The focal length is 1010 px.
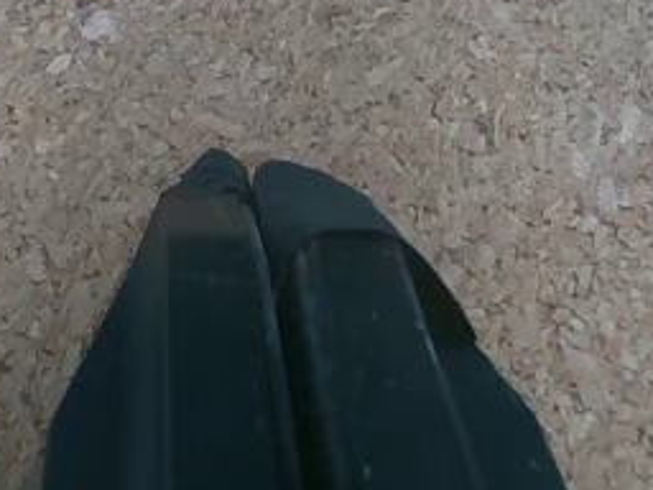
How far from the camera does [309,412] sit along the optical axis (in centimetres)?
6.4

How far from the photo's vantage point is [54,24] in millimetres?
111

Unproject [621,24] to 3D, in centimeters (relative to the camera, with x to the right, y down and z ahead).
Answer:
(3.4, -2.6, 12.3)

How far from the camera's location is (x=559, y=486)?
0.07 metres

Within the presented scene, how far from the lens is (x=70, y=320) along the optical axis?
97 mm

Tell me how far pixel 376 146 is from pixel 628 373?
33 mm

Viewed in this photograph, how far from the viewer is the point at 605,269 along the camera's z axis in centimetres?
10.9

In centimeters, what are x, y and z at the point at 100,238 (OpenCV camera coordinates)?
(-2.3, 0.0, 10.1)

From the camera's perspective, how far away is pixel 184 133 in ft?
0.35

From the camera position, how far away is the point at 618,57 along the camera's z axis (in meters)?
0.12

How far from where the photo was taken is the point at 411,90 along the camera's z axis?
115mm

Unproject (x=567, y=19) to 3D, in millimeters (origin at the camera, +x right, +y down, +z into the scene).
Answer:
(28, -27, 122)

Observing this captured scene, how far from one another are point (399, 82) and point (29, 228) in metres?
0.04

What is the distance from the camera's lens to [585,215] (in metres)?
0.11

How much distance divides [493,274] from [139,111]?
0.04 meters

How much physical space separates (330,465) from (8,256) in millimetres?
50

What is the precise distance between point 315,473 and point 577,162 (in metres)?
0.06
